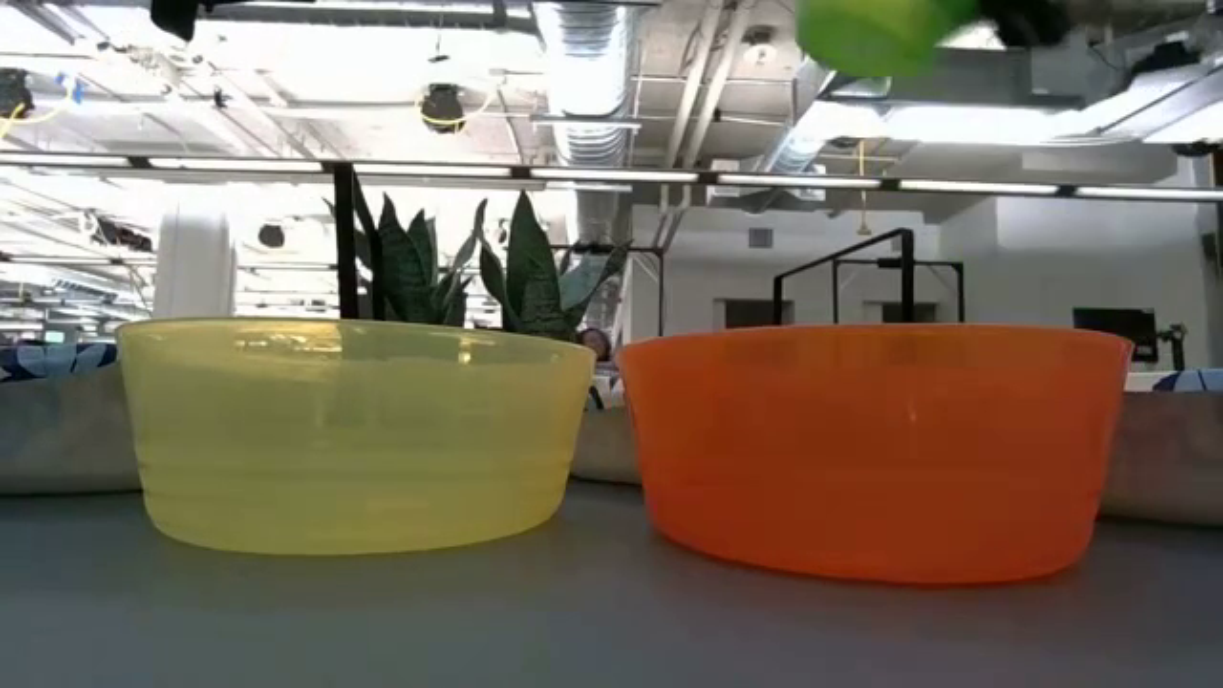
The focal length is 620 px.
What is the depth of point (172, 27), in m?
0.464
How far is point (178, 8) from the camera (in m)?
0.456
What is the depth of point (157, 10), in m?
0.457
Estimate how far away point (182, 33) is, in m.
0.469
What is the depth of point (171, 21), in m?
0.461
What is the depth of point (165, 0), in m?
0.451
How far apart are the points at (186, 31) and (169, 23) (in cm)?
1.1
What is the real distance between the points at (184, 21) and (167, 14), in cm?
1.1
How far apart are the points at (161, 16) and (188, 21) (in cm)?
1.7
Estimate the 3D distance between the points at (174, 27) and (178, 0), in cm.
2.2
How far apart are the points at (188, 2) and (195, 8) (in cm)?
0.5
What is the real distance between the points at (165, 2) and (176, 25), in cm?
1.6
